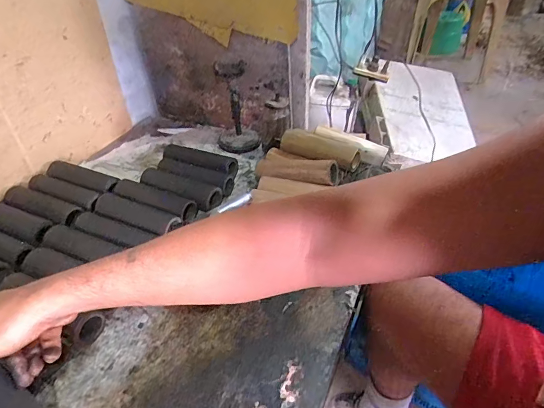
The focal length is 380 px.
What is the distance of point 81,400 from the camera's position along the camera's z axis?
0.493 m

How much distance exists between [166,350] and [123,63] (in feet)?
2.555

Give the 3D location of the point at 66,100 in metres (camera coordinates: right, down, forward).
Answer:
(-0.476, -0.238, 0.873)

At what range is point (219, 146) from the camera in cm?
98.0

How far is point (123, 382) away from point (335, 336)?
0.298m

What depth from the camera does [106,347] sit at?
556 millimetres

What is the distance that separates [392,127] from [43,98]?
3.113ft

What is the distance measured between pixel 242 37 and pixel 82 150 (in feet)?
1.564

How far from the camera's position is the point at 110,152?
0.965 m

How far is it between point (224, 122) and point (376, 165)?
0.444 m

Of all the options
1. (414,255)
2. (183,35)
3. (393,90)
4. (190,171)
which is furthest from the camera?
(393,90)

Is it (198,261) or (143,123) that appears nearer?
(198,261)

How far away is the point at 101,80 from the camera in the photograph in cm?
94.4

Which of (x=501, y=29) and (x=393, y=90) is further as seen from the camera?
(x=501, y=29)

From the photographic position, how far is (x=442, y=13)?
2.009 metres

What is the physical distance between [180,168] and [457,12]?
200.6 centimetres

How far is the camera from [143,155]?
96.4 cm

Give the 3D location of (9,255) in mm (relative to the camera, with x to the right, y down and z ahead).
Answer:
(-452, 89, 649)

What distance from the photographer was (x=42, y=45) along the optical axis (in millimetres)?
789

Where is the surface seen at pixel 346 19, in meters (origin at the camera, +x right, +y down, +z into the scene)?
(0.295, -0.730, 1.490)

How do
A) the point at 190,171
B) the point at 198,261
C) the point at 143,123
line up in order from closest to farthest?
the point at 198,261, the point at 190,171, the point at 143,123

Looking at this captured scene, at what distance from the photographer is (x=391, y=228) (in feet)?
0.930

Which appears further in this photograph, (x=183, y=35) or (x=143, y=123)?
(x=143, y=123)
